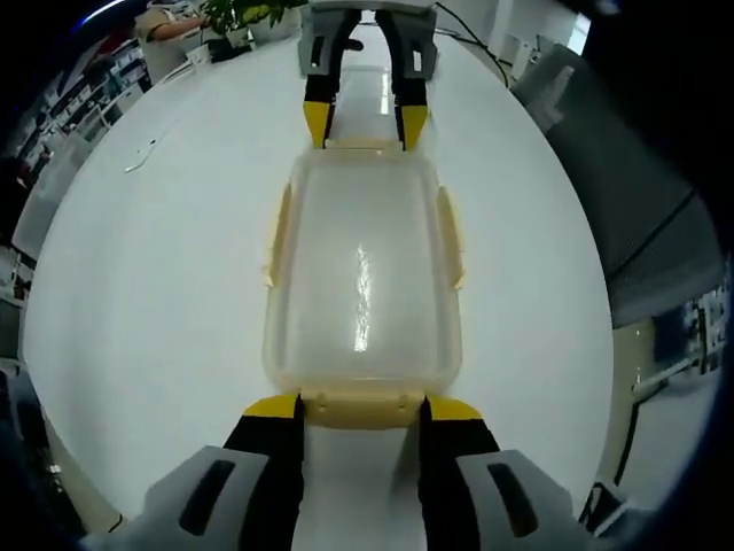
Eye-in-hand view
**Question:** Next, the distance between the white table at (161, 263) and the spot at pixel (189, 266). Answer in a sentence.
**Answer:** The spot at pixel (189, 266) lies at a distance from the white table at (161, 263) of about 3.8 centimetres.

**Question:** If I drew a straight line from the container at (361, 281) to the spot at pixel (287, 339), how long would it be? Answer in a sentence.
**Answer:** Measured in 3D, the distance from the container at (361, 281) to the spot at pixel (287, 339) is 5.4 centimetres.

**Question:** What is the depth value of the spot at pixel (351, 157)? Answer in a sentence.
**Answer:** The spot at pixel (351, 157) lies at roughly 16.9 centimetres from the camera.

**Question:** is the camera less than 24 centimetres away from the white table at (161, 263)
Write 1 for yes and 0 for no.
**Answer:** 1

